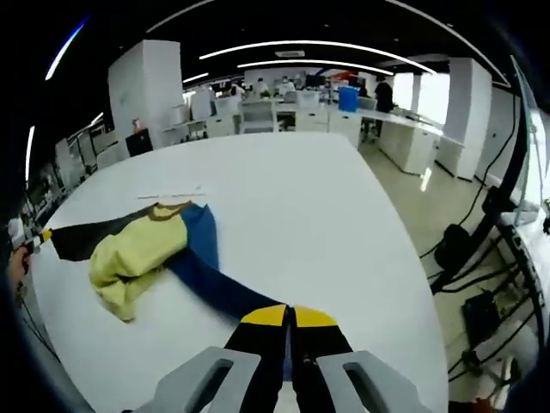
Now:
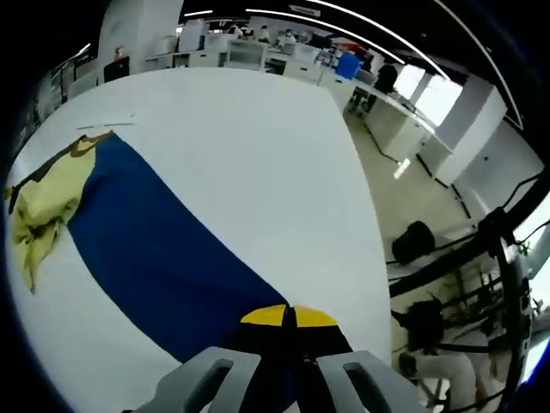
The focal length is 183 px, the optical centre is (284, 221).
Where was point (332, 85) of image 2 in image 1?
[341, 123]
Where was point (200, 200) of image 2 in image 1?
[293, 243]
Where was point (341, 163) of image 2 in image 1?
[372, 199]
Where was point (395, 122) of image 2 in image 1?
[405, 137]
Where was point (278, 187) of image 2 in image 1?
[338, 226]
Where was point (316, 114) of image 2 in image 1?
[343, 163]
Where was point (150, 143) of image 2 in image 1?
[232, 209]
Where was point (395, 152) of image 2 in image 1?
[415, 166]
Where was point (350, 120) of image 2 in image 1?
[366, 150]
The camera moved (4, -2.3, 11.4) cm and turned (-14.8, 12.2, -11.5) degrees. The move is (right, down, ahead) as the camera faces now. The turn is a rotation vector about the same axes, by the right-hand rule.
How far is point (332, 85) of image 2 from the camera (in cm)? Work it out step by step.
In image 1: (341, 123)
Lens distortion: too large to triangulate
Estimated depth ≈ 158.3 cm
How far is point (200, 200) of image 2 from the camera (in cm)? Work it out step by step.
In image 1: (293, 243)
Lens distortion: too large to triangulate
Estimated depth ≈ 17.7 cm
